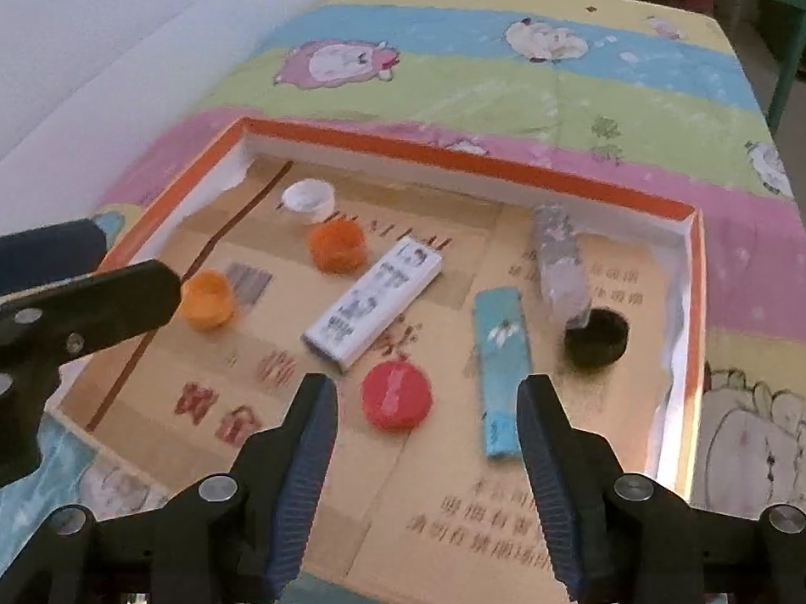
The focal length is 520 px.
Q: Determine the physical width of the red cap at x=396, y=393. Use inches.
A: Side to side, the width of the red cap at x=396, y=393 is about 1.3in.
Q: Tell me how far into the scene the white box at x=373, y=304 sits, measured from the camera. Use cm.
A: The white box at x=373, y=304 has a depth from the camera of 24.4cm.
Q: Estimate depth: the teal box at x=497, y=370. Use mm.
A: Looking through the camera, the teal box at x=497, y=370 is about 221mm away.
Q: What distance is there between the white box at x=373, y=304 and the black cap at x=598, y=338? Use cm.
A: Straight-line distance, the white box at x=373, y=304 to the black cap at x=598, y=338: 10.5cm.
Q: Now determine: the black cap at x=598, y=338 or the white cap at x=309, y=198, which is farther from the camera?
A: Of the black cap at x=598, y=338 and the white cap at x=309, y=198, the one with the larger depth is the white cap.
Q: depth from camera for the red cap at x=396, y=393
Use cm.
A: The red cap at x=396, y=393 lies at roughly 21.3cm from the camera.
